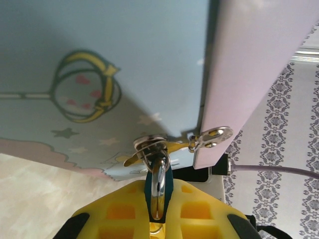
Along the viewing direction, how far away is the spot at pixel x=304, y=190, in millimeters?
604 mm or so.

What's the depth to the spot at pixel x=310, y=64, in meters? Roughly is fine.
It's 0.66 m away.

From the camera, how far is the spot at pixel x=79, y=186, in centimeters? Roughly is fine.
19 cm or so.

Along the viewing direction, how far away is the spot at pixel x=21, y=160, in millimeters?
Depth: 124 mm.

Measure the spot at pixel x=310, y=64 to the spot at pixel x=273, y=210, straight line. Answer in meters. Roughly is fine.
It's about 0.50 m.

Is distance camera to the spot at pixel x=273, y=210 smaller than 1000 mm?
Yes

